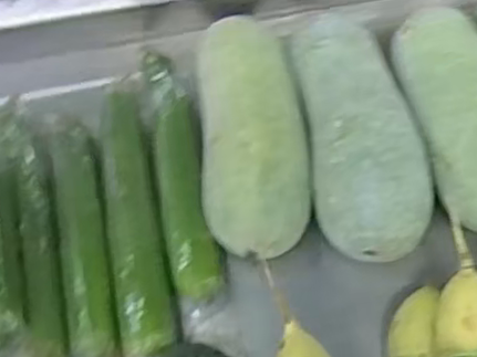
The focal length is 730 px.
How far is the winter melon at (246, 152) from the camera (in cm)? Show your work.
Opposite edges: (249, 16), (261, 258)
Real span: about 23.8 cm
Apparent span = sqrt((261 - 249)^2 + (258 - 16)^2) = 242 px
Depth = focal length * real span / apparent span = 730 * 23.8 / 242 = 71.8 cm
